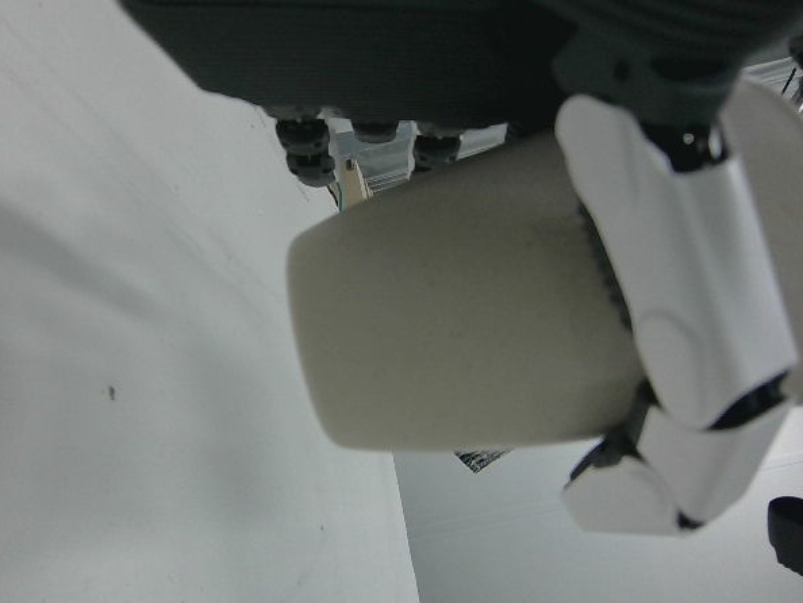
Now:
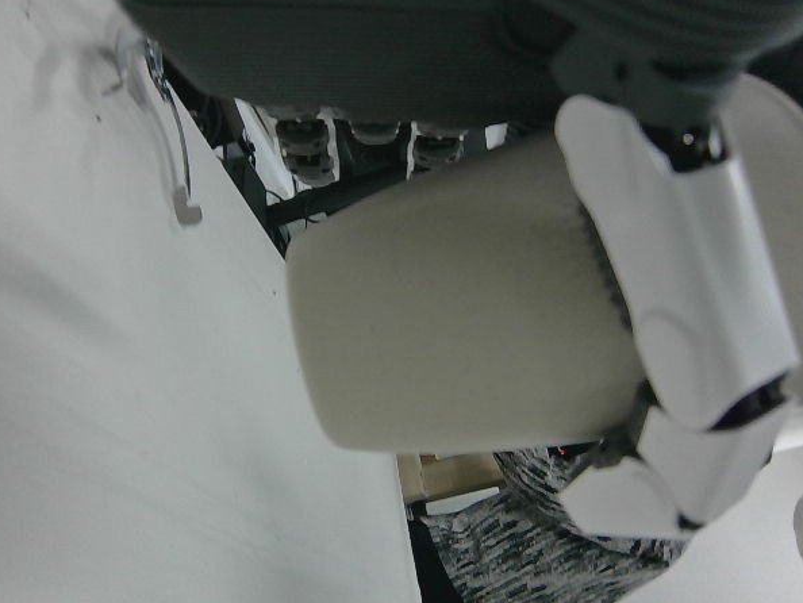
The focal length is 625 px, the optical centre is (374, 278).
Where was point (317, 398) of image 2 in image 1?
moved
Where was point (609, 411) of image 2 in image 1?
on the gripper
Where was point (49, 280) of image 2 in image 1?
out of view
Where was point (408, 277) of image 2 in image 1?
moved
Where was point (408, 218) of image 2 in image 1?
moved
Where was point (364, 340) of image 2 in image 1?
moved
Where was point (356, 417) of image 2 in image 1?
moved
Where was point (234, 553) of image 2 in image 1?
[175, 242]
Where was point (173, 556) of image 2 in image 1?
[95, 197]
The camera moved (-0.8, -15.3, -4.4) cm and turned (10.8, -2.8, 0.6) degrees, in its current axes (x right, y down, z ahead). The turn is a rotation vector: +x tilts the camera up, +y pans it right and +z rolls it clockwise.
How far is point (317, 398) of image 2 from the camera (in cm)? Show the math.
Same point in image 1: it moved, so can't triangulate
Depth by eye ≈ 12.5 cm
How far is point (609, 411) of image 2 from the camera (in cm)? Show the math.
Same point in image 1: it moves with the camera, so can't triangulate
Depth by eye ≈ 10.7 cm
